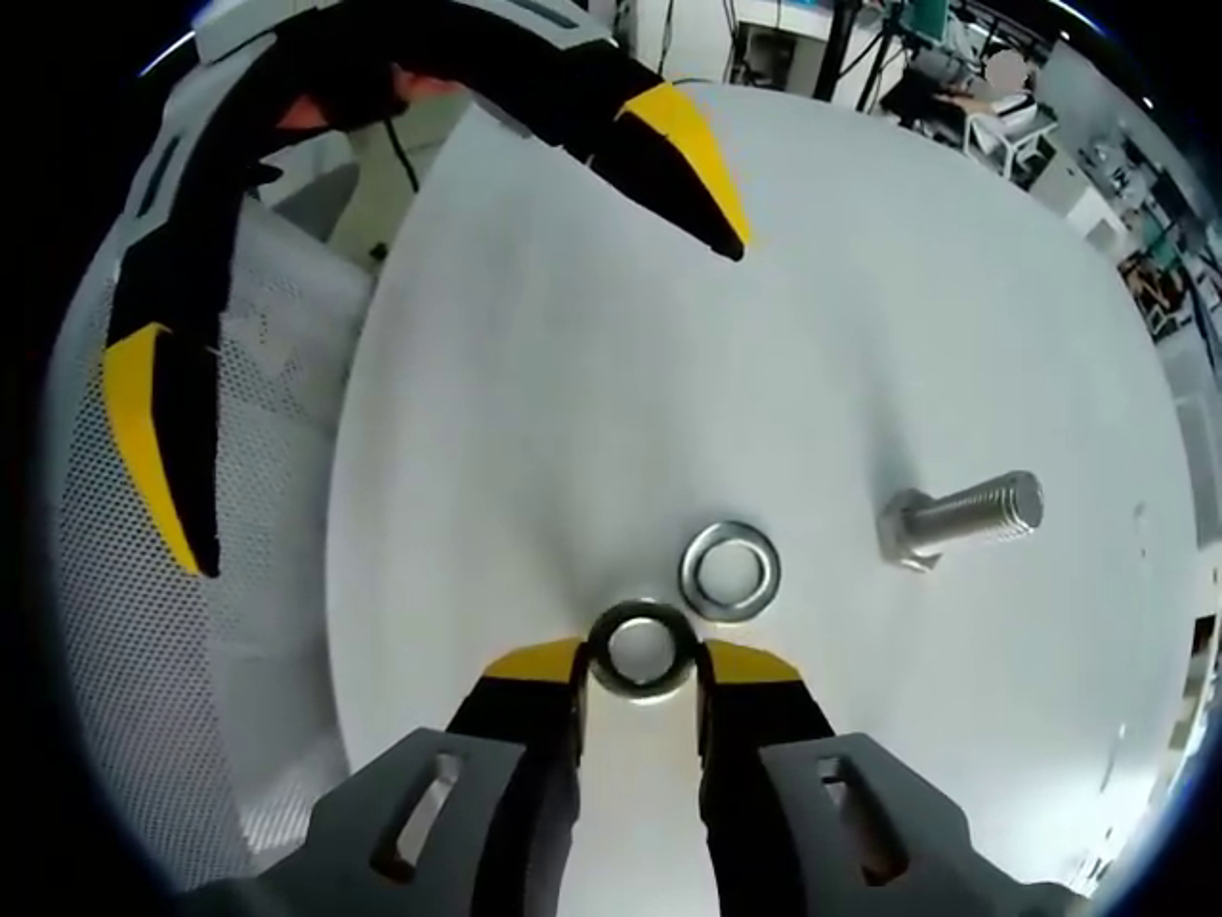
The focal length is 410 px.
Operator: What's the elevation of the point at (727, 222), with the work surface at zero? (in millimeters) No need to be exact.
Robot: around 73 mm
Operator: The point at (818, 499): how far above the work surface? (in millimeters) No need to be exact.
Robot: around 0 mm
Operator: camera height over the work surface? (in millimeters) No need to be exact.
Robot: around 136 mm
